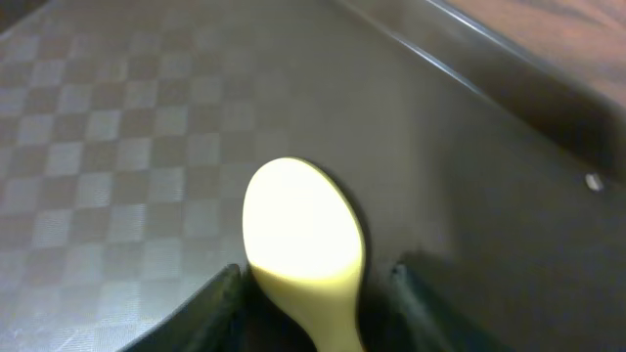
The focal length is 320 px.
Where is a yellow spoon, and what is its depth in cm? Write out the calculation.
Location: (303, 235)
Edges: (303, 160), (303, 329)
Span in pixels = 329 - 160 = 169 px
True span: about 5.2 cm
Depth = focal length * true span / span in pixels = 320 * 5.2 / 169 = 9.8 cm
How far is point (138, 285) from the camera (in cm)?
10.1
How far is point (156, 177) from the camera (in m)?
0.112
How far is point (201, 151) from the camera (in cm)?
11.6
